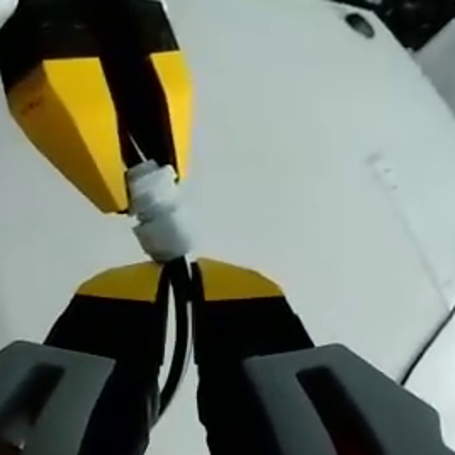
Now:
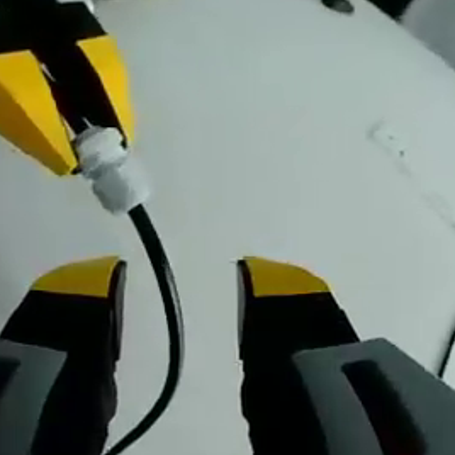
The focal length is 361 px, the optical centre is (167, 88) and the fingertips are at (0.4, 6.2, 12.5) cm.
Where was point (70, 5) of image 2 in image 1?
[147, 4]
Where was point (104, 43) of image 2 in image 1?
[176, 59]
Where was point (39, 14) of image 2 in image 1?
[113, 9]
